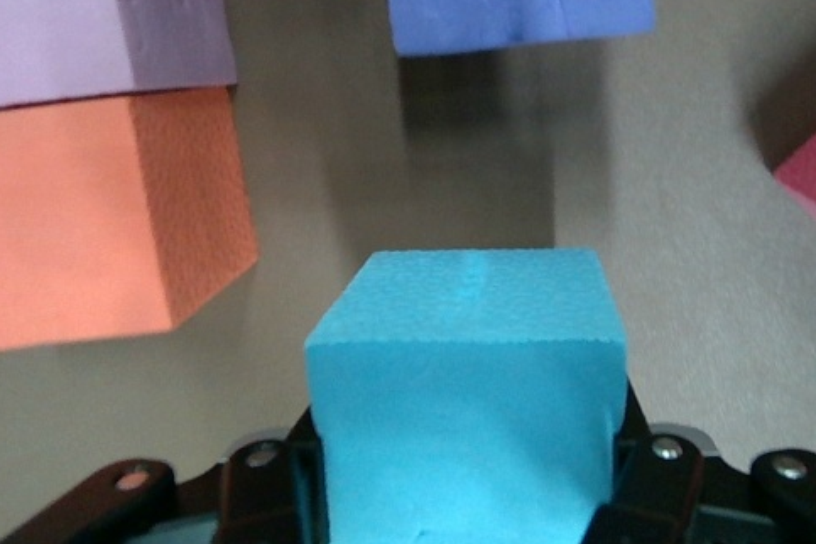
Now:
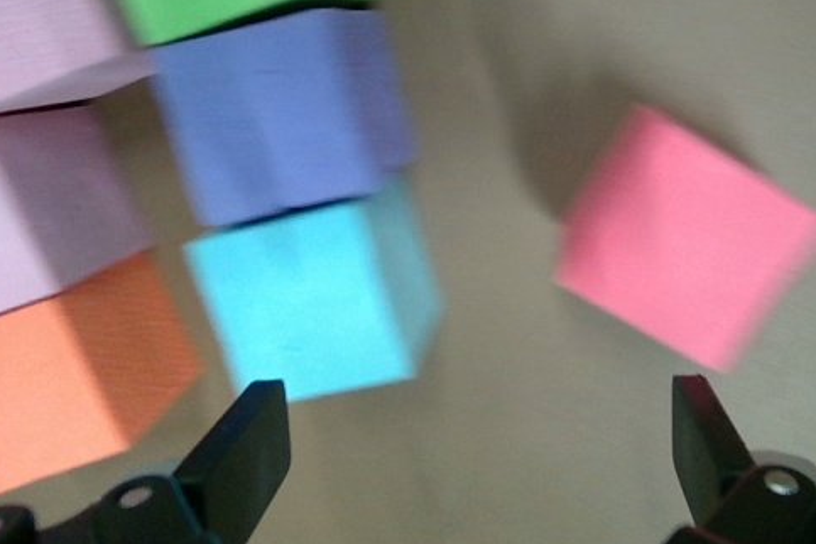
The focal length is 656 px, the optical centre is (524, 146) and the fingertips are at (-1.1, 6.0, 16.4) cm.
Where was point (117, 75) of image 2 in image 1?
out of view
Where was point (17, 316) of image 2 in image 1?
[74, 110]
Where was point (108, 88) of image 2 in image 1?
out of view
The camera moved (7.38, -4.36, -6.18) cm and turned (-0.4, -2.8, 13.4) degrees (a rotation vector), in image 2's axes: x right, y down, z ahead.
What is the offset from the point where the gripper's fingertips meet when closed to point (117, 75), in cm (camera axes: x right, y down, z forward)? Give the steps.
Same point in image 1: out of view, so can't triangulate
Estimated depth ≈ 23.7 cm
Right of the camera ≈ -14.9 cm
Down from the camera ≈ -2.6 cm
From the fingertips = (right, down, depth) - fingertips = (-14.9, -2.6, 23.7) - (-1.1, 6.0, 16.4) = (-13.8, -8.6, 7.3) cm
Between the fingers? no
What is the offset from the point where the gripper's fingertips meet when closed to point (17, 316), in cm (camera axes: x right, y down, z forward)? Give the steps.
Same point in image 1: (74, 110)
Lens distortion: small
Without the rotation = (74, 110) rotated by (0.4, 2.8, -13.4) degrees = (123, 205)
Disparity in y = 205 - 316 = -111 px
Pixels from centre = 205 - 146 = 59 px
Depth = (focal length × move down - pixels from centre × move ahead) / disparity = (656 × (-4.36) - 59 × (-6.18)) / (-111) = (-2860.16 - (-364.62)) / (-111) = -2495.54 / (-111) = 22.5 cm
Right of the camera ≈ -17.6 cm
Down from the camera ≈ 5.9 cm
From the fingertips = (right, down, depth) - fingertips = (-17.6, 5.9, 22.5) - (-1.1, 6.0, 16.4) = (-16.5, -0.1, 6.1) cm
Between the fingers? no
